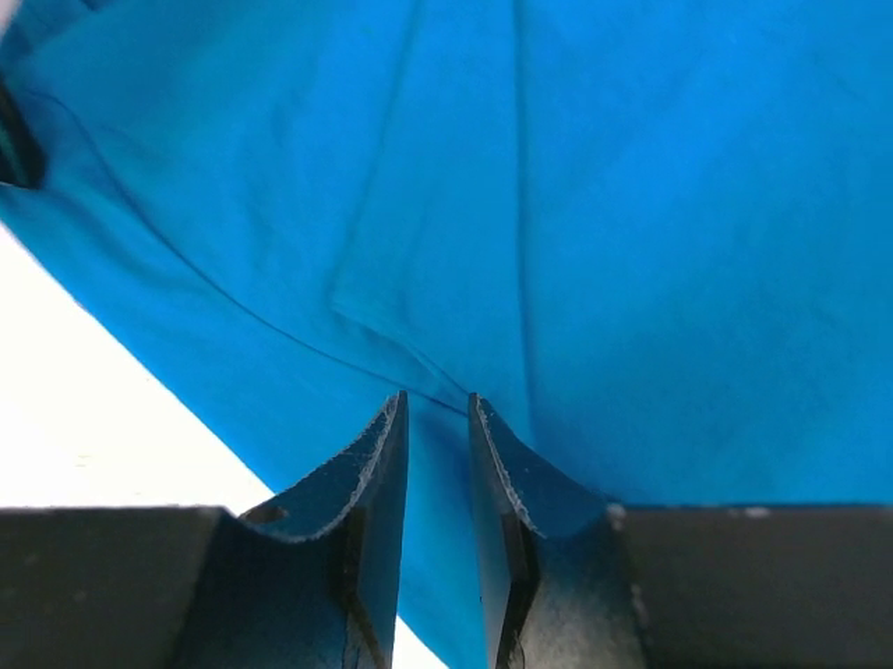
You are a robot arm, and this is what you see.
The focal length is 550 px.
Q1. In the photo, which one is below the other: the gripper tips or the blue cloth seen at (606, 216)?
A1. the gripper tips

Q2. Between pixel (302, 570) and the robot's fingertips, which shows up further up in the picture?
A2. the robot's fingertips

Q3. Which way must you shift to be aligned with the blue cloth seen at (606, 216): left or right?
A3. right

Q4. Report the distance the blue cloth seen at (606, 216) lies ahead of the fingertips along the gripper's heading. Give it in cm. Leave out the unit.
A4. 6.5

